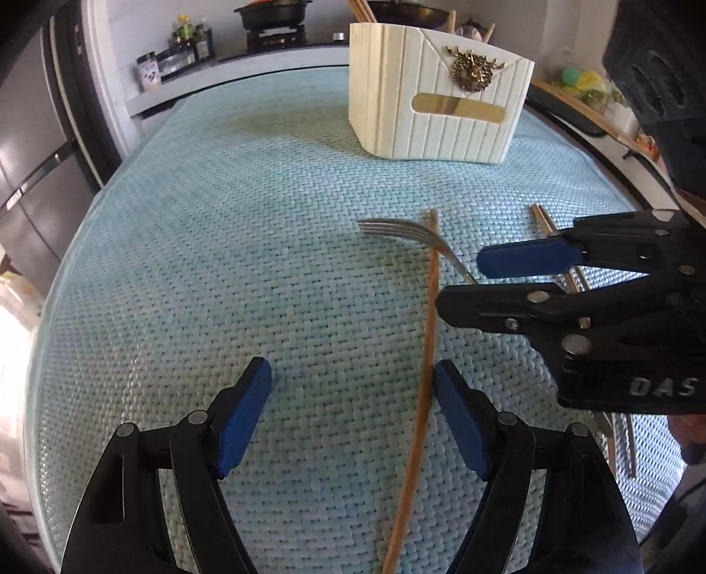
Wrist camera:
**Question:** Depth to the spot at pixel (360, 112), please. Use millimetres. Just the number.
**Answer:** 217

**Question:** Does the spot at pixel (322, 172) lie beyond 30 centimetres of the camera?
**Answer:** No.

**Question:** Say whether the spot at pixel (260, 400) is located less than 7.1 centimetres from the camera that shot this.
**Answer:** No.

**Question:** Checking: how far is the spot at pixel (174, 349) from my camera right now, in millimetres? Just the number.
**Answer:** 123

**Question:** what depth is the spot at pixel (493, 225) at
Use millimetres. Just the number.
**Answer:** 177

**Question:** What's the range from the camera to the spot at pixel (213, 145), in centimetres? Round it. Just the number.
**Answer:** 25

